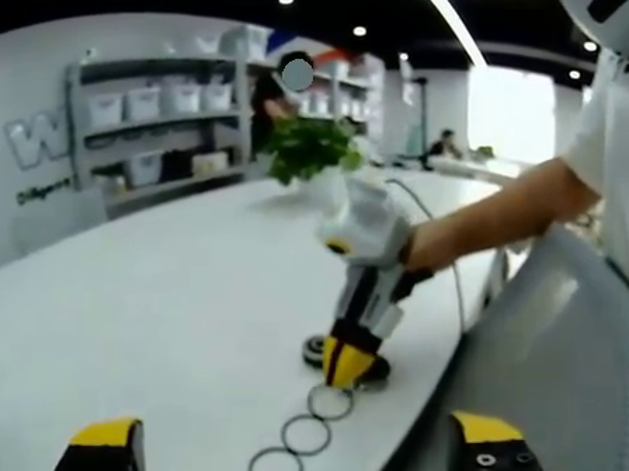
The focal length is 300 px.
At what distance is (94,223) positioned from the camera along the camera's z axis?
3.382 feet

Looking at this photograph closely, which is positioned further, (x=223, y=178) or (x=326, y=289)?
(x=223, y=178)

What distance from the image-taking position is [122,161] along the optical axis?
7.334 feet

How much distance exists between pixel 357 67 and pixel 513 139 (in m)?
2.742

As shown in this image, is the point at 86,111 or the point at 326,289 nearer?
the point at 326,289

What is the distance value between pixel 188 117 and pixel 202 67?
0.655 meters

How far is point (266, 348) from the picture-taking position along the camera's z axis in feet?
1.102

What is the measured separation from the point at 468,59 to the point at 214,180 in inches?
185.74

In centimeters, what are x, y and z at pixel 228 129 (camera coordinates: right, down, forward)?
(-89.9, -117.3, 300.4)

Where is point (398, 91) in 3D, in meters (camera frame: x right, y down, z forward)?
(1.518, -2.633, 4.823)

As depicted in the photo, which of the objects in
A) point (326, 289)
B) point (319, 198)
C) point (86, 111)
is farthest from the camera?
point (86, 111)

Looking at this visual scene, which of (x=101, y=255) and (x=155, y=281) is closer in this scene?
(x=155, y=281)

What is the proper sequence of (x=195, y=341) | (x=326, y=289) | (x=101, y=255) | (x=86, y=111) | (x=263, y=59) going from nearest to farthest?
(x=195, y=341)
(x=326, y=289)
(x=101, y=255)
(x=86, y=111)
(x=263, y=59)

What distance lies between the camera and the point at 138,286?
0.483 metres

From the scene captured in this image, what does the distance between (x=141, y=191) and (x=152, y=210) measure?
1155 millimetres

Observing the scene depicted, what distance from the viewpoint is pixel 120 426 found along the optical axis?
0.072 meters

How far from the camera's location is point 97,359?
291 millimetres

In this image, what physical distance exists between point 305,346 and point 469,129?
537.3 centimetres

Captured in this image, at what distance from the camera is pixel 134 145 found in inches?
90.04

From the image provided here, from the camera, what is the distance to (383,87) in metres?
4.947

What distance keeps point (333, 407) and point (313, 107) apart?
139.63 inches

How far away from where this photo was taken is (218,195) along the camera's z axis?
123.5cm

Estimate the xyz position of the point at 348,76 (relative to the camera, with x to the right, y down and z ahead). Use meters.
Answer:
(0.530, -2.340, 3.908)
